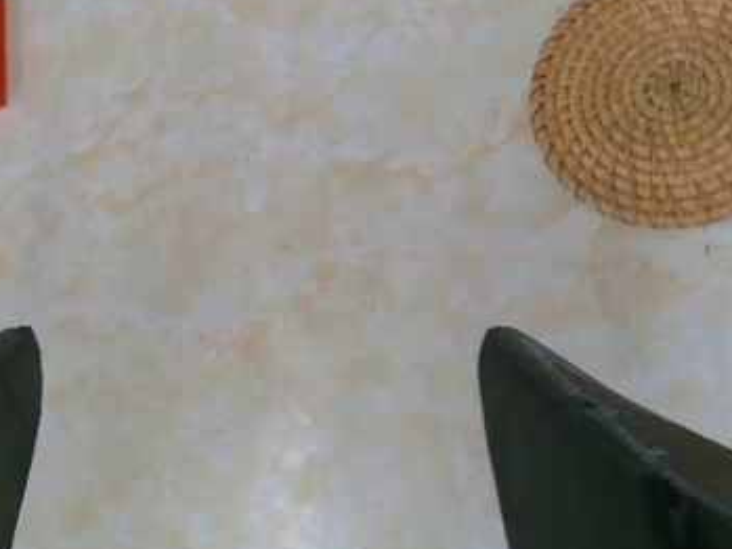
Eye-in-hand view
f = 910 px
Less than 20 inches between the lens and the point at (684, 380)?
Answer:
yep
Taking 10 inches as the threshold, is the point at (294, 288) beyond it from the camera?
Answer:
yep
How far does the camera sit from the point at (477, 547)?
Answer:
14.5 inches
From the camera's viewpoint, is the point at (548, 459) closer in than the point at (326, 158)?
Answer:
yep
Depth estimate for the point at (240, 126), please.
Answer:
17.5 inches
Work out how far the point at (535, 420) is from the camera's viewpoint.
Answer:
4.8 inches
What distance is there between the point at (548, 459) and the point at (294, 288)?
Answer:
12.1 inches
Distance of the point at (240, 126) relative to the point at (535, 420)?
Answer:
13.6 inches
